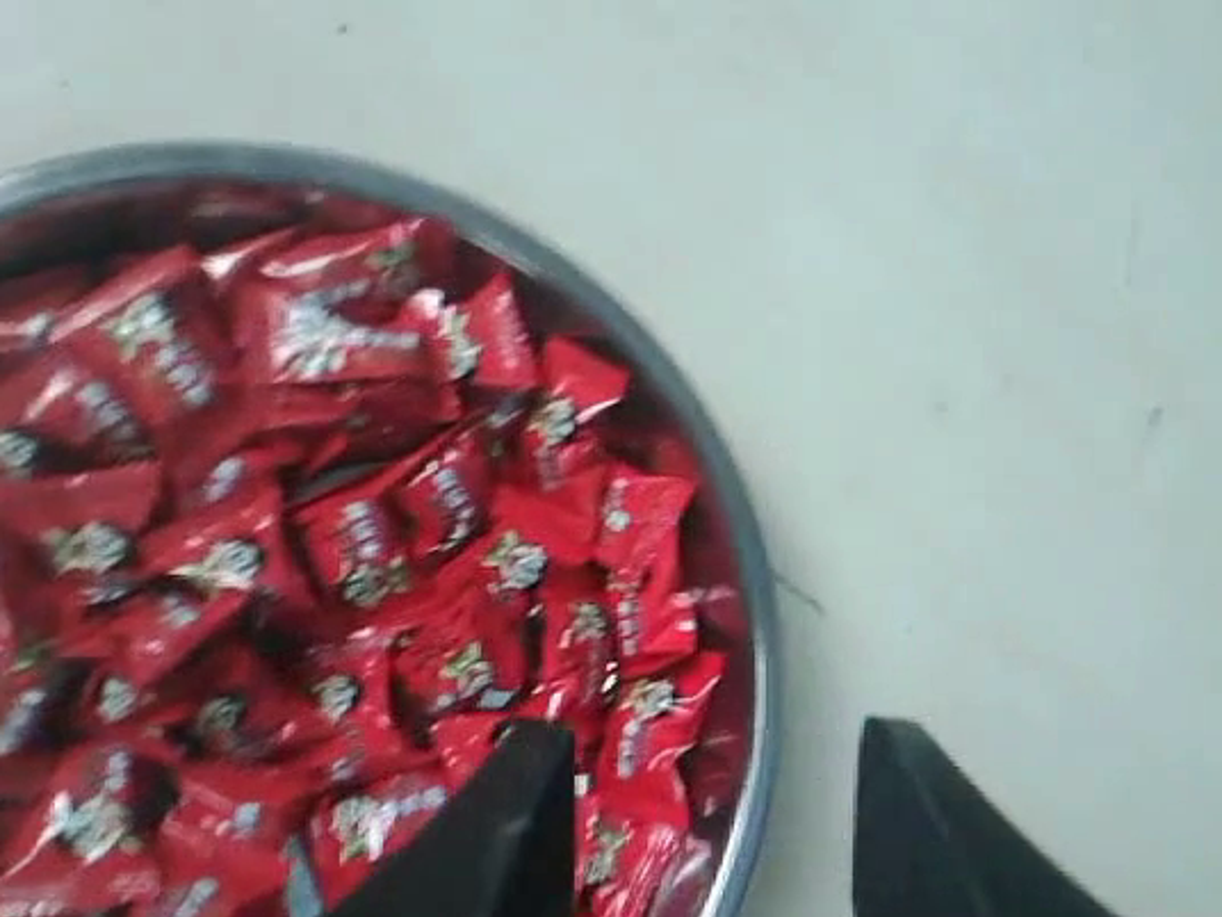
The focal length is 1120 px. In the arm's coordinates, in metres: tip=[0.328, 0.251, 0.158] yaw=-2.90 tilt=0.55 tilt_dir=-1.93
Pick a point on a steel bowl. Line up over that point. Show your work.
Steel bowl: pixel (115, 199)
Spot straight below the gripper: (491, 686)
Gap right in the picture ≈ -0.084 m
Gap up in the picture ≈ 0.101 m
Picture right, in the arm's axes = (cos(yaw), sin(yaw)) = (cos(-2.90), sin(-2.90)) = (-0.971, -0.239)
Picture up, in the arm's axes = (-sin(yaw), cos(yaw)) = (0.239, -0.971)
Move = gap right * picture right + gap up * picture up = -0.084 * (-0.971, -0.239) + 0.101 * (0.239, -0.971) = (0.106, -0.078) m
Target = tip + move = (0.328, 0.251) + (0.106, -0.078) = (0.434, 0.173) m
Length of the move = sqrt(0.106^2 + (-0.078)^2) = 0.132 m
Already lined up (within 0.02 m)? 0.132 >= 0.02, so no
